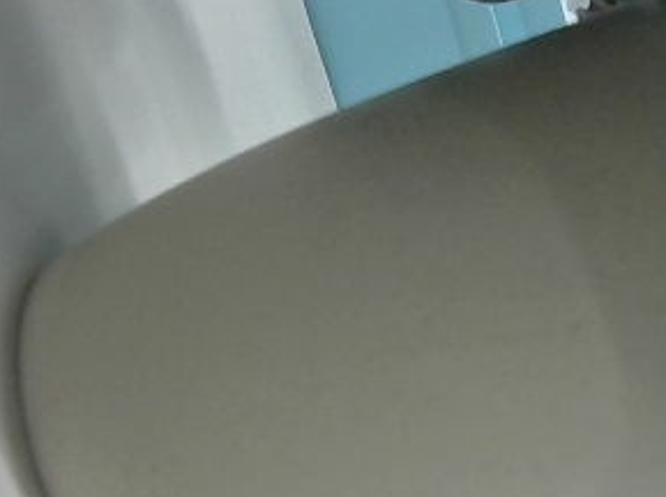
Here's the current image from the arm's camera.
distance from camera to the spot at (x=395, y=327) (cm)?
12.1
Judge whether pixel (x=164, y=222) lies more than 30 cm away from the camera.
No.
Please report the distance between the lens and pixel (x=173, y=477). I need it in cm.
14.0
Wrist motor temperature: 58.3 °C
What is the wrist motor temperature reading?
58.3 °C
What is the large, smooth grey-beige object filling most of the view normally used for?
Its use can't be told from this photo, because only a plain curved surface is visible.
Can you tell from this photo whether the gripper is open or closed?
No, the gripper's state isn't clear.
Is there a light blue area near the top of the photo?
Yes.
